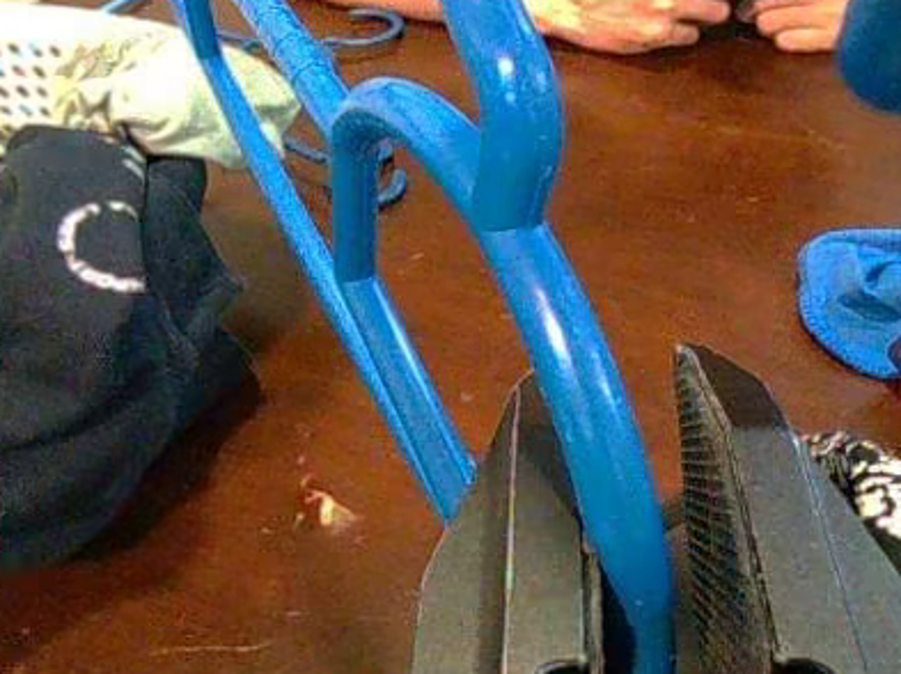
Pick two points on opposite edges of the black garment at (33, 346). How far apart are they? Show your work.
Physical size: about 13.9 cm
Edges: (33, 129), (33, 562)
Size in the image = 562 - 129 = 433 px
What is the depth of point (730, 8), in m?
0.587
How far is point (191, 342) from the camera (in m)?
0.326
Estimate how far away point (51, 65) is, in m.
0.472
